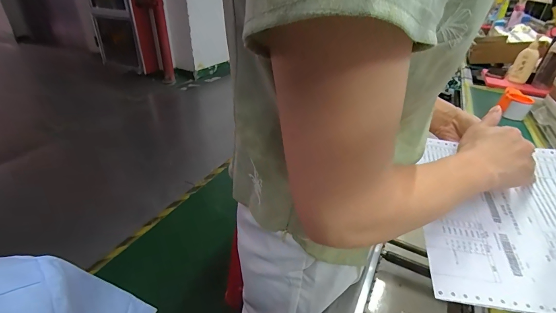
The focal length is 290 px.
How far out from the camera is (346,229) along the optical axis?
20.5cm

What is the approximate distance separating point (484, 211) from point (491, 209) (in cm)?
1.1

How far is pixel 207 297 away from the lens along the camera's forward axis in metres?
1.265

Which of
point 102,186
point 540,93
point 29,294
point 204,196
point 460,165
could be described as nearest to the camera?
point 29,294

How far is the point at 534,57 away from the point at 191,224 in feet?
5.446

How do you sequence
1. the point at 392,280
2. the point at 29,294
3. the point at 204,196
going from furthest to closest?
the point at 204,196, the point at 392,280, the point at 29,294

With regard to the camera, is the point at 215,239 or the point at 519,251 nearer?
the point at 519,251

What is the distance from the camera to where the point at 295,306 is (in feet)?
1.301

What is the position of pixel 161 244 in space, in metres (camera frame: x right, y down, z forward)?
(-0.540, 0.407, 1.333)

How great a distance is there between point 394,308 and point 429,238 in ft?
0.713

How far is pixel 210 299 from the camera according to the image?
4.142ft

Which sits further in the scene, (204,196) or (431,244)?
(204,196)

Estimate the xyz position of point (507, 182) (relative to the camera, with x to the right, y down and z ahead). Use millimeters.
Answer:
(276, 31, 344)

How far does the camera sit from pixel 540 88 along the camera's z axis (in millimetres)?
1183

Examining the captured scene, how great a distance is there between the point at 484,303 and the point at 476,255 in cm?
5.4

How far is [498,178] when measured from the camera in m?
0.326

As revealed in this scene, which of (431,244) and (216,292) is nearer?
(431,244)

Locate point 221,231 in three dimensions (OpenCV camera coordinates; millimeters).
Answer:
(-271, 364, 1384)

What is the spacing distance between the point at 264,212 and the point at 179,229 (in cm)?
116.0

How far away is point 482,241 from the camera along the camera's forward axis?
35.2 cm

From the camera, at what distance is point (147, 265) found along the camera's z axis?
1287mm

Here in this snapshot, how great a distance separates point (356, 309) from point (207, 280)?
107.4cm

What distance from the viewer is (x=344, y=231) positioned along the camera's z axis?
0.207 m
